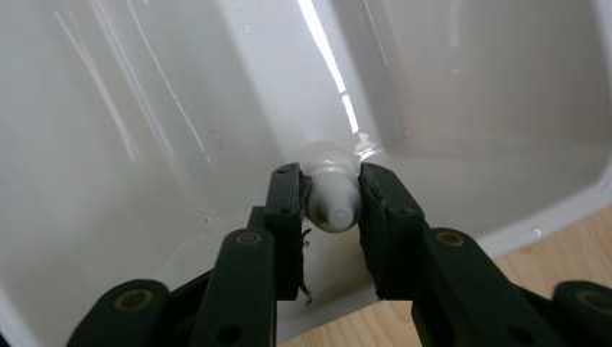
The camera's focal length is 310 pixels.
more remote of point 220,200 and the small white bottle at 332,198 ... point 220,200
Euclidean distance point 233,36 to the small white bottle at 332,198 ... 14.5 centimeters
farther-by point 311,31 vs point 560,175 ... 9.9 centimeters
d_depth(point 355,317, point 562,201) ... 14.0 centimeters
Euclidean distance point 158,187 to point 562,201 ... 19.5 centimeters
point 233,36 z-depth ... 19.3 centimeters
